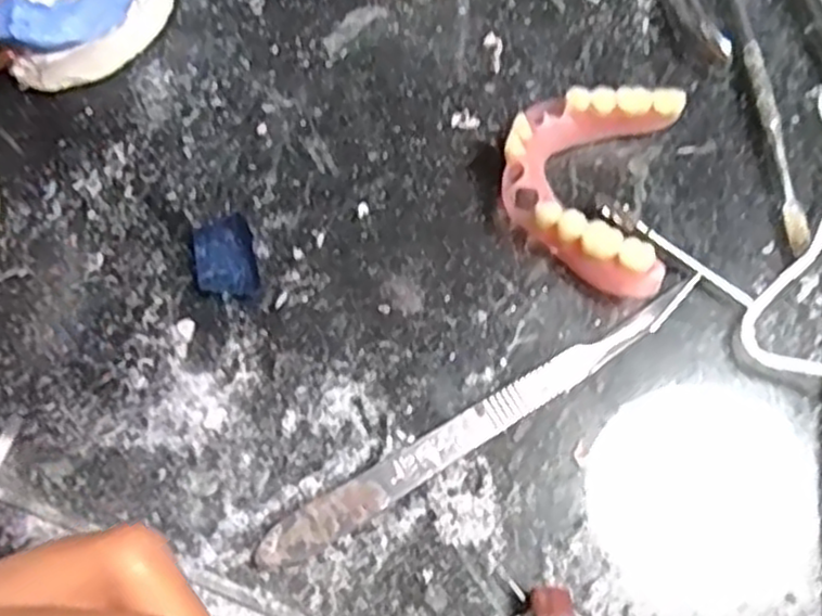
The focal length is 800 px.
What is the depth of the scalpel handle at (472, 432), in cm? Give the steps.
Edges: (255, 563), (697, 280)
Real size ≈ 14.3 cm
Size in pixels = √((697 - 255)² + (563 - 280)²) = 525 px
Depth = focal length × real size / size in pixels = 800 × 14.3 / 525 = 21.8 cm
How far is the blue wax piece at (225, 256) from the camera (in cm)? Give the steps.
Edges: (236, 212), (236, 298)
Real size ≈ 2.5 cm
Size in pixels = 298 - 212 = 86 px
Depth = focal length × real size / size in pixels = 800 × 2.5 / 86 = 23.3 cm
